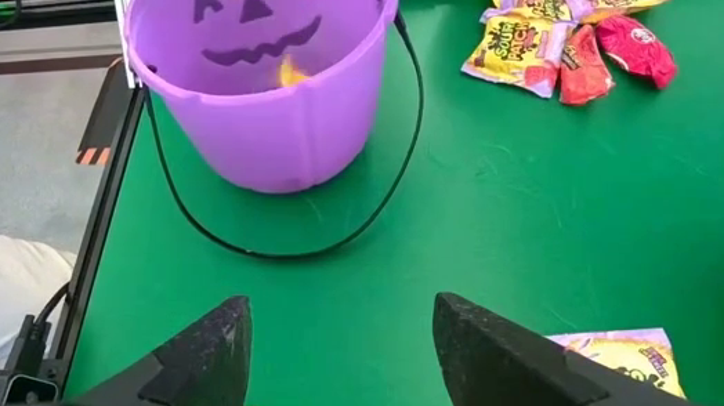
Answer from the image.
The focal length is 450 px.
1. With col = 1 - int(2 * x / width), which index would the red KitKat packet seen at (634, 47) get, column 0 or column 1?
column 0
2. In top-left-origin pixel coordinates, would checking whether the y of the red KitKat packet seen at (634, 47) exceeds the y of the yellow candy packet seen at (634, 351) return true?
no
